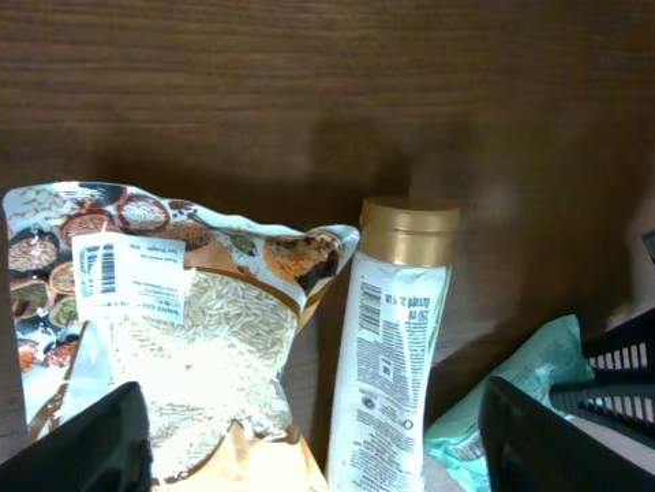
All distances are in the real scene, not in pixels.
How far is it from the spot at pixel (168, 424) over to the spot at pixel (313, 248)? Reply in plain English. Around 4.5 in, point to point.
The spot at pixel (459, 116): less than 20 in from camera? yes
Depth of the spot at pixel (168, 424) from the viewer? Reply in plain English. 8.6 in.
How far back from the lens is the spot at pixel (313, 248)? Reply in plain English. It's about 8.4 in away.
